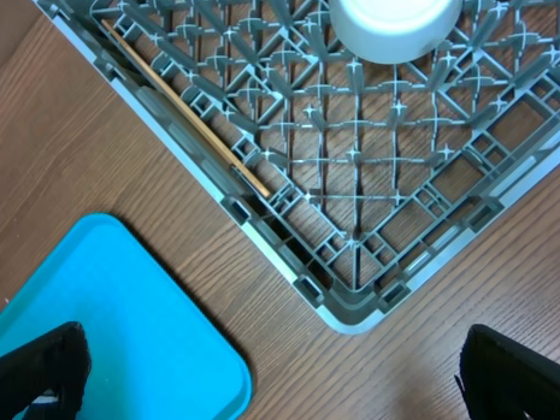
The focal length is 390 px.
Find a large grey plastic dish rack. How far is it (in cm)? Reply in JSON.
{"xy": [337, 305], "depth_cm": 34.5}
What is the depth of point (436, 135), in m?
0.388
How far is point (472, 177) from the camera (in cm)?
38.1
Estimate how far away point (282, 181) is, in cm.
42.3
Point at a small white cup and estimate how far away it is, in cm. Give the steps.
Position in the image: (394, 17)
Endpoints: (332, 25), (454, 25)
Apparent size = 454 - 332 = 122 px
True size: about 10.3 cm
Depth = focal length * true size / apparent size = 390 * 10.3 / 122 = 32.9 cm
